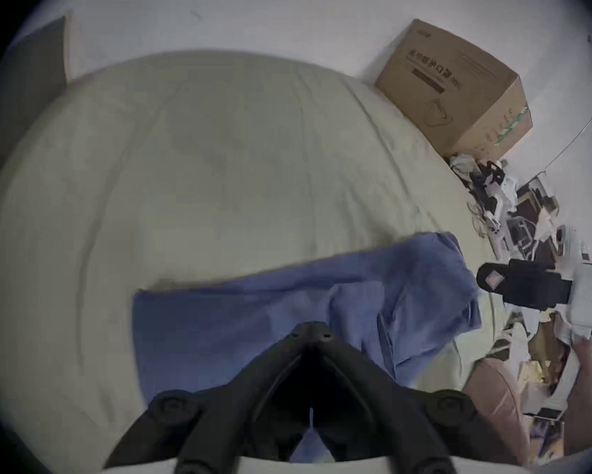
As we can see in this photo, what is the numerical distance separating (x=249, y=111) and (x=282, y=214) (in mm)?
236

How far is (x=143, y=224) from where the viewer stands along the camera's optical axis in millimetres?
172

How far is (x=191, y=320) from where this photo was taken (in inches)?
5.76

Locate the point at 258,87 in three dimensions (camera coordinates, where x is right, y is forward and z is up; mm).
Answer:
(-95, 391, 353)

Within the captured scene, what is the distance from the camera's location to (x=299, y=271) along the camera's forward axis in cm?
20.0

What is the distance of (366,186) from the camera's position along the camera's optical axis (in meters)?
0.31

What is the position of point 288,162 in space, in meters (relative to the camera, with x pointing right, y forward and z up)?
(-0.012, 0.277, 0.106)

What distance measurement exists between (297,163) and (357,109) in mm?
379

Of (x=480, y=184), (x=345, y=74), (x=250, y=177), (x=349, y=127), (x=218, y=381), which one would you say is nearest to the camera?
(x=218, y=381)

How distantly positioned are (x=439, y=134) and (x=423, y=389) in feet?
2.76

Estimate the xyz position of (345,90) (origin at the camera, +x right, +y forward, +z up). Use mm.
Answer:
(165, 579, 521)

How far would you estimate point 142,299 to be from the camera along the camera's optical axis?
140 mm

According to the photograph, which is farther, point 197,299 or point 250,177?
point 250,177

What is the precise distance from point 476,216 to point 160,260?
2.497 ft

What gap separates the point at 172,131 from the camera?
0.808 feet

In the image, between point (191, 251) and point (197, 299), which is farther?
point (191, 251)

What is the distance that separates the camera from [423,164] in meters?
0.47

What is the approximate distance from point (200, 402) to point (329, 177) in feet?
0.96

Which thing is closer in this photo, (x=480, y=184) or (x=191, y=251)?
(x=191, y=251)

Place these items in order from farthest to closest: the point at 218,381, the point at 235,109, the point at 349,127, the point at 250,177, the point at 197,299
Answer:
the point at 349,127 > the point at 235,109 > the point at 250,177 > the point at 197,299 > the point at 218,381

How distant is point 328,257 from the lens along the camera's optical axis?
0.22m

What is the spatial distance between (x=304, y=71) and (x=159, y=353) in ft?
2.74

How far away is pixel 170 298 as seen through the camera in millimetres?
150
